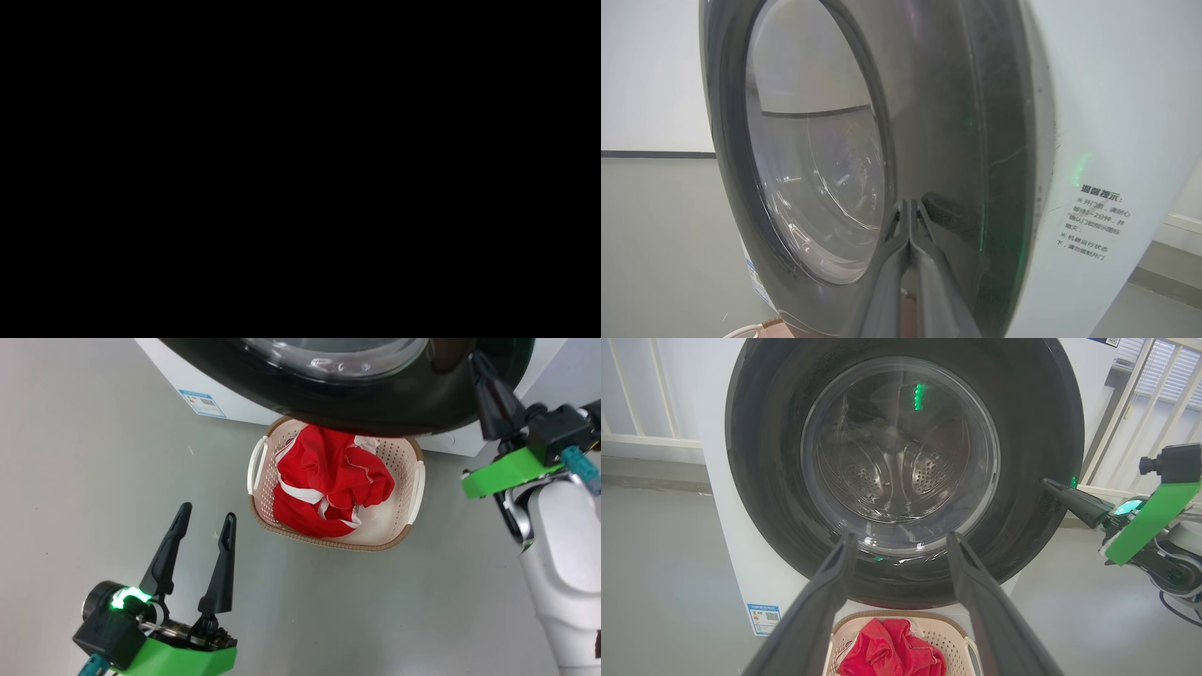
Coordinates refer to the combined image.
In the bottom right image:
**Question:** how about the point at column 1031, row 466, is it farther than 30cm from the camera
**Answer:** yep

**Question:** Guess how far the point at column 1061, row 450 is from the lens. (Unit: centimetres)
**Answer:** 33

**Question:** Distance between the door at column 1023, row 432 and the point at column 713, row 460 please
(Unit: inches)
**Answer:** 19

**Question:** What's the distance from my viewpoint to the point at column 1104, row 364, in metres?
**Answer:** 0.32

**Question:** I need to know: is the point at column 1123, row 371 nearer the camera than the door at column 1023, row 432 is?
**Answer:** nope

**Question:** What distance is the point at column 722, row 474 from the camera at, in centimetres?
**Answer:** 35

